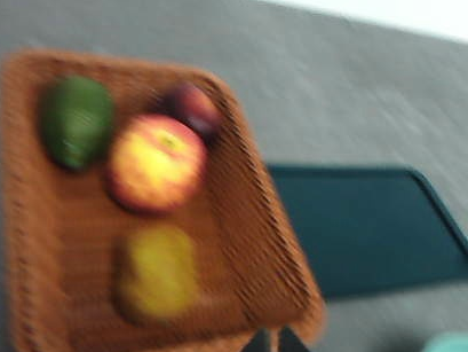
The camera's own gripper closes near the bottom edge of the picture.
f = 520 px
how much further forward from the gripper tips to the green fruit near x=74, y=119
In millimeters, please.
288 millimeters.
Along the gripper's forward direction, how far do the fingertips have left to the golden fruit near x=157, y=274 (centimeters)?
19.9 centimeters.
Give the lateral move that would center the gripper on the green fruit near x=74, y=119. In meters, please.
Left 0.151 meters.
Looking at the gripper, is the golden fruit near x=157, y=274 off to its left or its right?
Left.
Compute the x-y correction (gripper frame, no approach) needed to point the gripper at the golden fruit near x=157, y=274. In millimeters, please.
Left 78 millimeters / down 82 millimeters.
